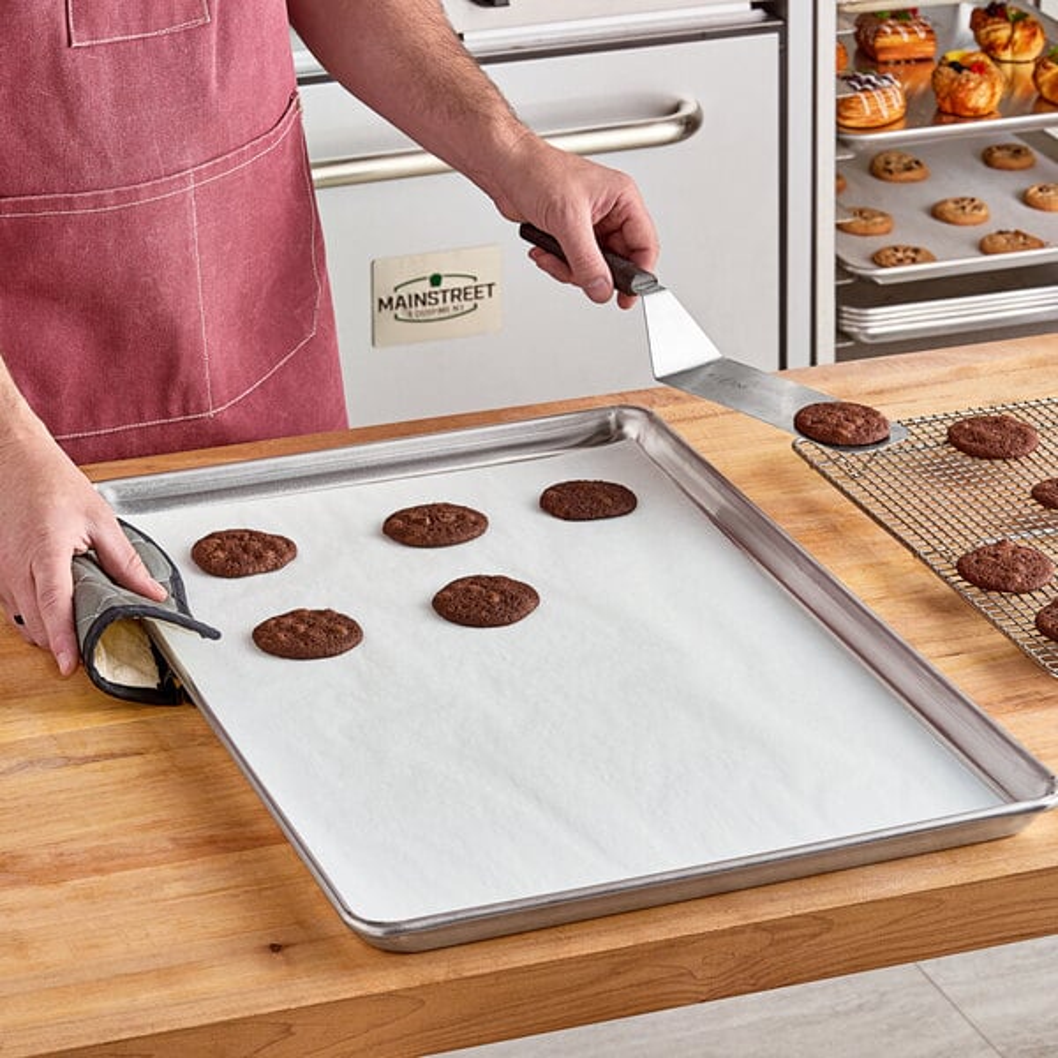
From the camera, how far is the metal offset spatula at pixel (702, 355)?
Around 2.22 m
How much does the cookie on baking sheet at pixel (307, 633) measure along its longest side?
Around 0.07 m
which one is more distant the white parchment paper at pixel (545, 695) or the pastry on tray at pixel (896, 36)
The pastry on tray
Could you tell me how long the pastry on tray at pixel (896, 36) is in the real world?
Around 0.10 m
